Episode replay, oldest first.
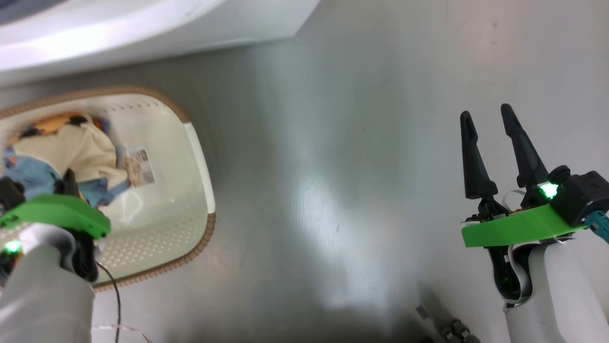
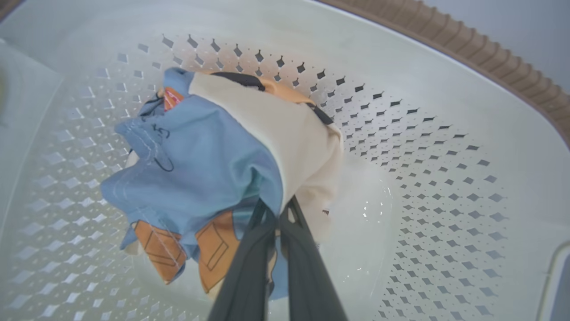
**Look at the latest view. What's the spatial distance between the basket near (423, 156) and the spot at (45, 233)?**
25.5 cm

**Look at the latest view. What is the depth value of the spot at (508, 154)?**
12.1 cm

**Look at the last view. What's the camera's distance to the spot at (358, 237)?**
22.3 cm

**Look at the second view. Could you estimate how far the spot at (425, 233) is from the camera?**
18.2 cm

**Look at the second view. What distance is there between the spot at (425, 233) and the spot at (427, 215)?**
1.5 cm

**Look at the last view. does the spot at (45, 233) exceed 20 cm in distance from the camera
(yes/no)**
no

